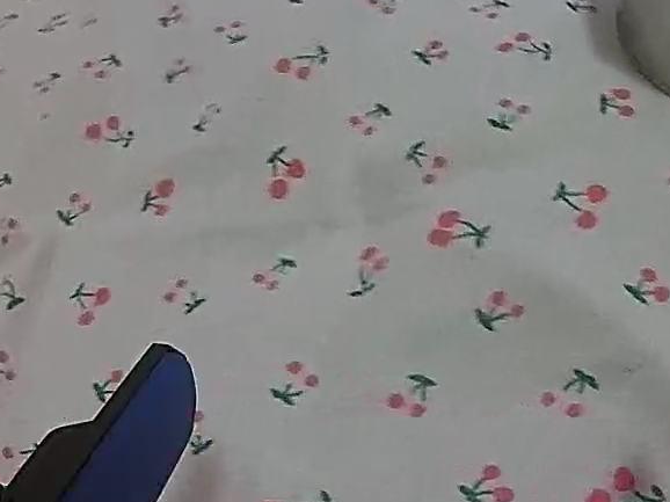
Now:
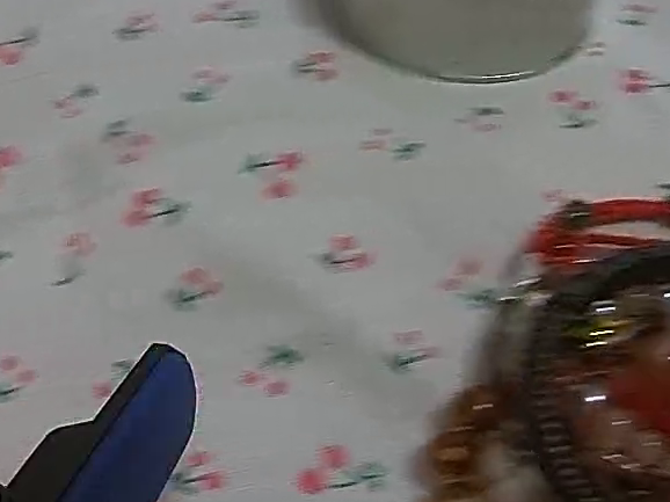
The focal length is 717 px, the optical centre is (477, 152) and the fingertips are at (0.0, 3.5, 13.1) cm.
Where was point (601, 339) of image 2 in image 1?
out of view
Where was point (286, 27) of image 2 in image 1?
[583, 61]
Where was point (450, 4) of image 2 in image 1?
out of view
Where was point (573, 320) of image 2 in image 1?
out of view
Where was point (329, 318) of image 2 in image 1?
[631, 346]
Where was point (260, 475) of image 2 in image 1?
[549, 492]
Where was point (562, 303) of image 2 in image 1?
out of view
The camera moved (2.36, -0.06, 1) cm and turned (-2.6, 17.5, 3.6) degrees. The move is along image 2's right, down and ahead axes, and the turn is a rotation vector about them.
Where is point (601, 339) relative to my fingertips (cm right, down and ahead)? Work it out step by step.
Same point in image 1: out of view, so can't triangulate
Depth by eye ≈ 15.3 cm
Right of the camera = (x - centre x) · depth / focal length = (601 - 477) · 15.3 / 717 = 2.6 cm
Down from the camera = (y - centre y) · depth / focal length = (339 - 152) · 15.3 / 717 = 4.0 cm
From the fingertips = (right, down, depth) - fingertips = (2.6, 4.0, 15.3) - (0.0, 3.5, 13.1) = (2.6, 0.5, 2.2) cm
If I closed now, would that point be between the fingertips? no
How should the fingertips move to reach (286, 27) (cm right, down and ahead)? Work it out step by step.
Same point in image 1: (583, 61)
Lens distortion: too large to triangulate
Depth by eye ≈ 23.3 cm
Right of the camera ≈ -6.4 cm
Down from the camera ≈ -4.2 cm
From the fingertips = (right, down, depth) - fingertips = (-6.4, -4.2, 23.3) - (0.0, 3.5, 13.1) = (-6.4, -7.7, 10.2) cm
If I closed now, would that point be between the fingertips? no
